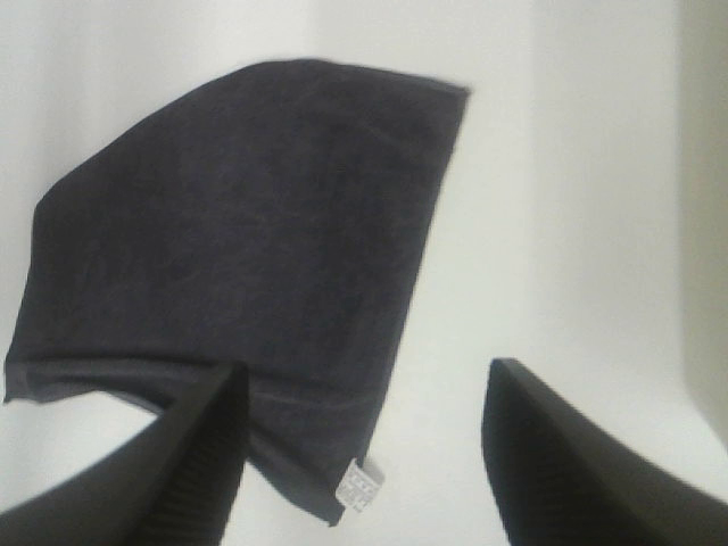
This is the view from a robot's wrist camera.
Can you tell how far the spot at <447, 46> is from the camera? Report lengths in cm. 38.5 cm
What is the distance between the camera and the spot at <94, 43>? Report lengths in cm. 45.6 cm
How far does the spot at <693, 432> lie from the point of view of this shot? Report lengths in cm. 34.8 cm
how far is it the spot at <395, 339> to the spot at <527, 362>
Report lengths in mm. 88 mm
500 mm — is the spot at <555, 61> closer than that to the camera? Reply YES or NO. YES
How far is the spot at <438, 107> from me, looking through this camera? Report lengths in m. 0.384 m
